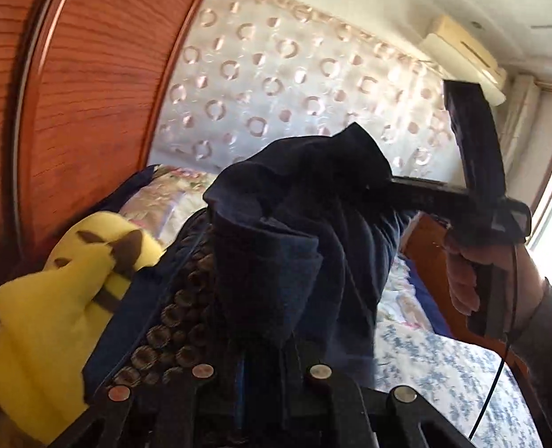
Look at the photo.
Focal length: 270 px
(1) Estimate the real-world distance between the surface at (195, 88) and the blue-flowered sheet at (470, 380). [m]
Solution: about 2.051 meters
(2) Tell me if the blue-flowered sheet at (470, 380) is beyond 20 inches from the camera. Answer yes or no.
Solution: no
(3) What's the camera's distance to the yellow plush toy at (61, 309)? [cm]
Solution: about 20.4 centimeters
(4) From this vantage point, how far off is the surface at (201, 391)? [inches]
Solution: about 2.5 inches
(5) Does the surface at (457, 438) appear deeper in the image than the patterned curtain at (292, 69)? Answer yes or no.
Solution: no
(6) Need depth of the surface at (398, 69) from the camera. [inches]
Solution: about 65.1 inches
